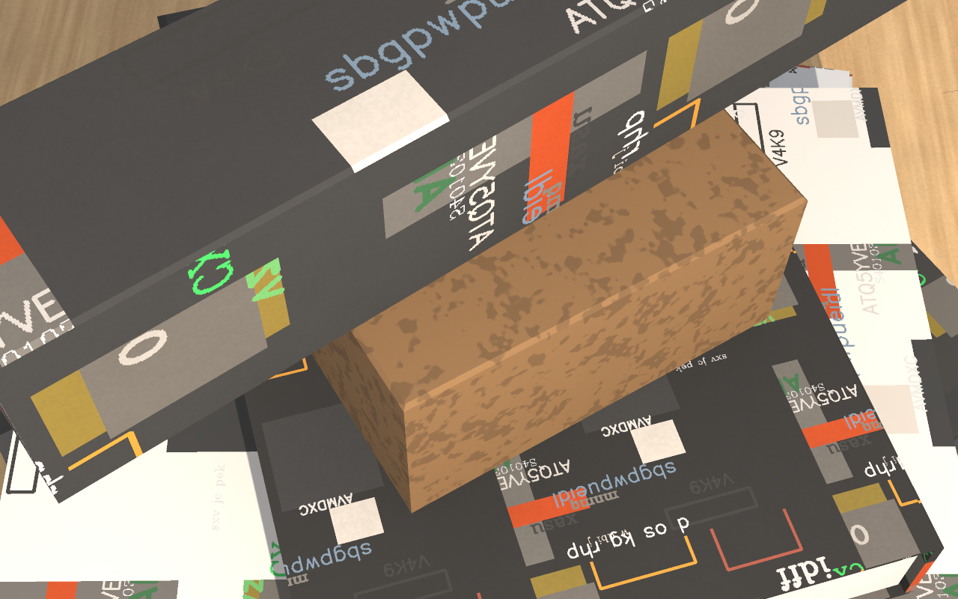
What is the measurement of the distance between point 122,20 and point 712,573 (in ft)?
0.889

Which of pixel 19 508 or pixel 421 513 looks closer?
pixel 421 513

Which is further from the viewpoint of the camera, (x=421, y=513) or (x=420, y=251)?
(x=421, y=513)

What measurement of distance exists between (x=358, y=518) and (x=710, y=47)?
106 millimetres

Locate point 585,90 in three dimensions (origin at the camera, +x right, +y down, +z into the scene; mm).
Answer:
(17, -34, 228)

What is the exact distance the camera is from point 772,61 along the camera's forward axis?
0.262m

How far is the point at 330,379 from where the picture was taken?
0.276 m

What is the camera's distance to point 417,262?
0.234 metres

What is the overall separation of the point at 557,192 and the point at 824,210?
10.9 centimetres

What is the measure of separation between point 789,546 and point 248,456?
11.2 centimetres

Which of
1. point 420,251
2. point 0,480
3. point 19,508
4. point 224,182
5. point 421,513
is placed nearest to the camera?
point 224,182

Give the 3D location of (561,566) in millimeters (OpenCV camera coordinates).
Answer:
(15, 49, 259)

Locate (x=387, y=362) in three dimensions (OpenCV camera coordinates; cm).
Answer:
(-1.5, 1.0, 23.4)

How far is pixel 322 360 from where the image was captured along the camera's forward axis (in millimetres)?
274

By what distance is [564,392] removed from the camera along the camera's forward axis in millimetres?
260

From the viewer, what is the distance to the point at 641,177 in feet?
0.838

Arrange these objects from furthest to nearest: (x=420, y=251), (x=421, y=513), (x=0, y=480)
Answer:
(x=0, y=480) → (x=421, y=513) → (x=420, y=251)

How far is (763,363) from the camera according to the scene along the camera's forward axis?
28.2 centimetres

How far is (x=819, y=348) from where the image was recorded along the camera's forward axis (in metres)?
0.284

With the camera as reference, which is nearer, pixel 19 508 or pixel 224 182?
pixel 224 182

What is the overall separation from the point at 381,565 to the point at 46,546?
0.243 ft

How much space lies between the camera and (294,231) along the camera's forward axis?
0.206m
